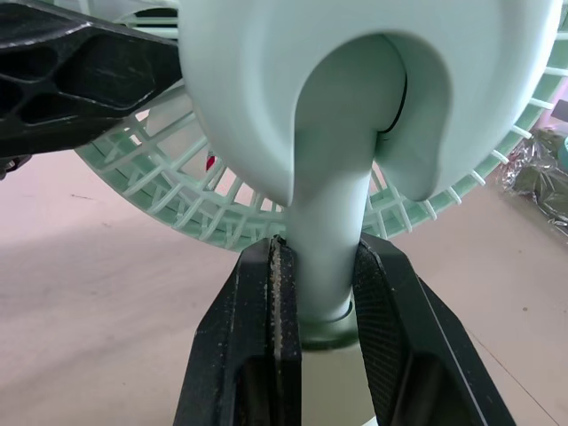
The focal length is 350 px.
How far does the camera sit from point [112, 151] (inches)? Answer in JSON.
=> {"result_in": 4}
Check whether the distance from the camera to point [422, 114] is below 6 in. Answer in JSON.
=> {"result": true}
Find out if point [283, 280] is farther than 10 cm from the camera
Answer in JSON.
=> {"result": false}
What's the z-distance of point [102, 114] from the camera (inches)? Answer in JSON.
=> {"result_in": 3}
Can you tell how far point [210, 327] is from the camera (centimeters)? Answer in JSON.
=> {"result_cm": 6}
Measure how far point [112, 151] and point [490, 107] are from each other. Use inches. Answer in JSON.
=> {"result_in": 3}
